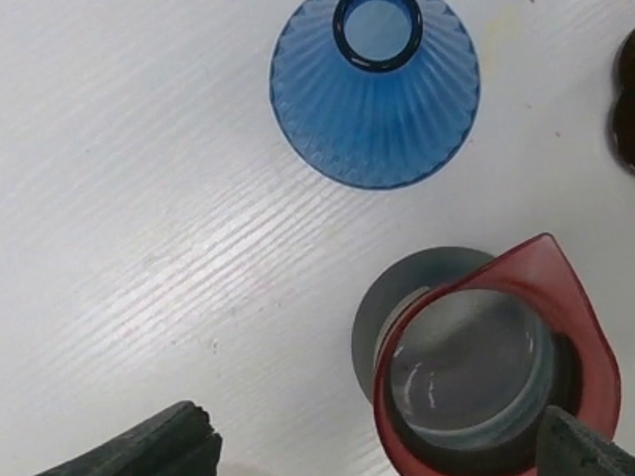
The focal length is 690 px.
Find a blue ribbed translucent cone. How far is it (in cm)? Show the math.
Position in the image: (377, 125)
Opposite edges: (271, 82), (479, 82)
Size in the image = 479 − 271 = 208 px
Actual size ≈ 9.3 cm
Depth = focal length × actual size / size in the image = 690 × 9.3 / 208 = 30.9 cm
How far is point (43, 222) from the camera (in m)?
0.314
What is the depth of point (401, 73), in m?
0.253
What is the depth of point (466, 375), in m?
0.328
